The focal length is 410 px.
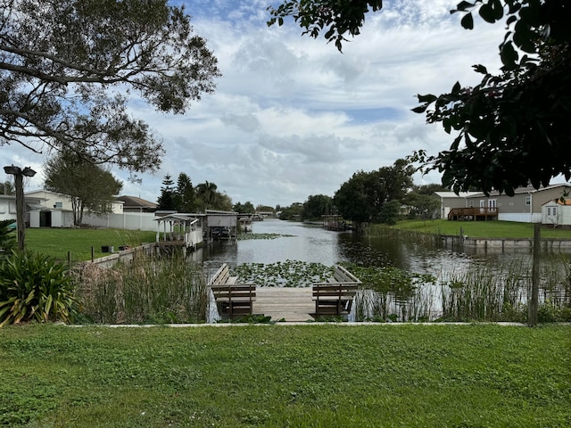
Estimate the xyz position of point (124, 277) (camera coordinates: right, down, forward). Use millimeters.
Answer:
(-3513, 1392, 9000)

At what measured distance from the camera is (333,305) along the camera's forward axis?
962cm

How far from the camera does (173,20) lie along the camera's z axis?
35.2 feet

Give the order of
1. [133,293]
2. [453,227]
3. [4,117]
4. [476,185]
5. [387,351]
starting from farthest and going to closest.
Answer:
[453,227]
[4,117]
[133,293]
[387,351]
[476,185]

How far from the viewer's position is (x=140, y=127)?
12742 millimetres

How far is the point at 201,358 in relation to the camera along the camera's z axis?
4934mm

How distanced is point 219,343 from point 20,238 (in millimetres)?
6541

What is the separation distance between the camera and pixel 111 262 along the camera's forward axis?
1828 centimetres

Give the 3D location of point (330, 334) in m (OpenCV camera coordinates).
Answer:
(0.65, 1.74, 5.94)

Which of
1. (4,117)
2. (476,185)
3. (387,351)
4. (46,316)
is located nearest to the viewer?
(476,185)

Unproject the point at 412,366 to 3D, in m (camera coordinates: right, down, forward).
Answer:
(1.43, 1.71, 4.63)

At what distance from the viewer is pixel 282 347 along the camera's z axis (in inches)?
210

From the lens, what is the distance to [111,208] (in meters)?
48.5

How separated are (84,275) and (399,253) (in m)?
23.6

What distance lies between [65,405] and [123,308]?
491cm

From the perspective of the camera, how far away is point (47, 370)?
451 cm

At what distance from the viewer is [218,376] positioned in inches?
169

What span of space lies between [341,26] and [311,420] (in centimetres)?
293

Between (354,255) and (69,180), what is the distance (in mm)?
27432

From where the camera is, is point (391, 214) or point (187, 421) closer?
point (187, 421)

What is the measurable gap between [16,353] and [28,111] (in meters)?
9.50

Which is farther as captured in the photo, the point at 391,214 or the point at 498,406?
the point at 391,214

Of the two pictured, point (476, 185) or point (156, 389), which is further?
point (156, 389)
